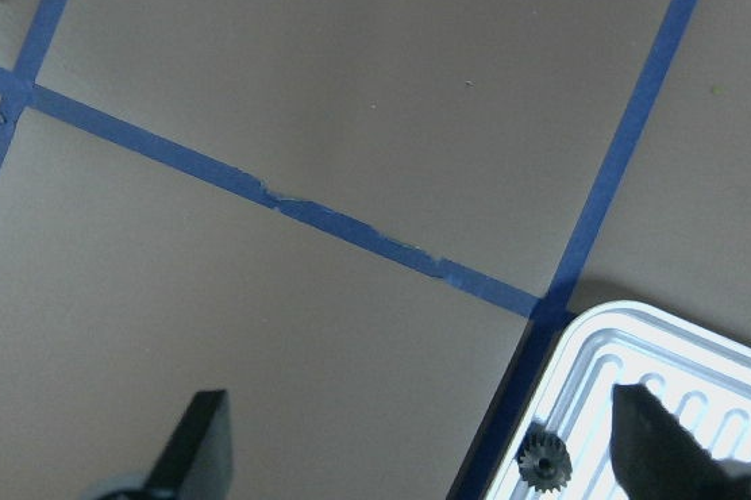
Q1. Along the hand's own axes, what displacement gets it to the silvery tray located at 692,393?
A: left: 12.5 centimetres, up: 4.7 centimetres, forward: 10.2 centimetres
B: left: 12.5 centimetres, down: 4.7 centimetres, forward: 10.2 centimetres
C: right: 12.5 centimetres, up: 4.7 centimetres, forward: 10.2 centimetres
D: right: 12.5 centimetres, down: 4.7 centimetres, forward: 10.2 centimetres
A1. D

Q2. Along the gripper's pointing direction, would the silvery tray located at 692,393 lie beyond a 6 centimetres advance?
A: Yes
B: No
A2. A

